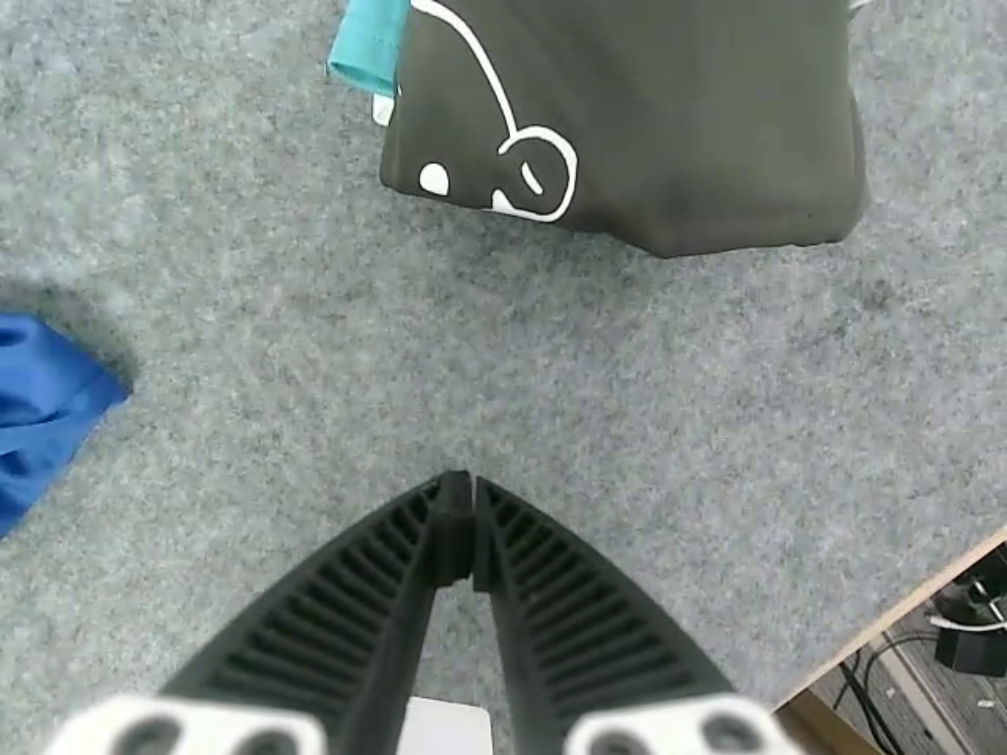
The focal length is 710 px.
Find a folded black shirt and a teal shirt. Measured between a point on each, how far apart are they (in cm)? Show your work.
Folded black shirt: pixel (630, 112), depth ≈ 20.9 cm
Teal shirt: pixel (364, 40), depth ≈ 22.8 cm
Difference across the image ≈ 8.7 cm
Depth difference = 22.8 - 20.9 = 1.9 cm
Straight-line distance = √(difference across the image² + depth difference²) = √(8.7² + 1.9²) = 8.9 cm
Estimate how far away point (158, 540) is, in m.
0.255
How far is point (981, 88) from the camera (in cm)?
27.3
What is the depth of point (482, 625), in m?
0.256
